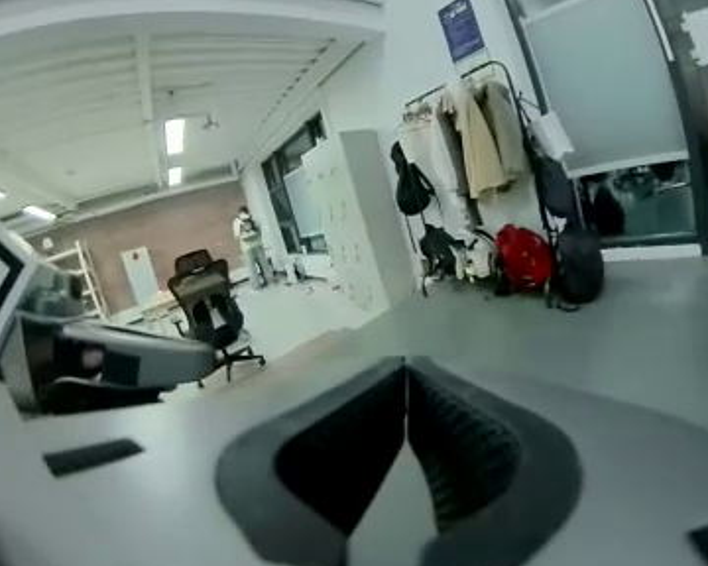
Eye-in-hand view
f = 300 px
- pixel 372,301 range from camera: 125 in
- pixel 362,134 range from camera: 105 in
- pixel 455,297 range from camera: 88 in
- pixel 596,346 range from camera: 44 in
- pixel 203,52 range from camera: 84 in
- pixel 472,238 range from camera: 78 in
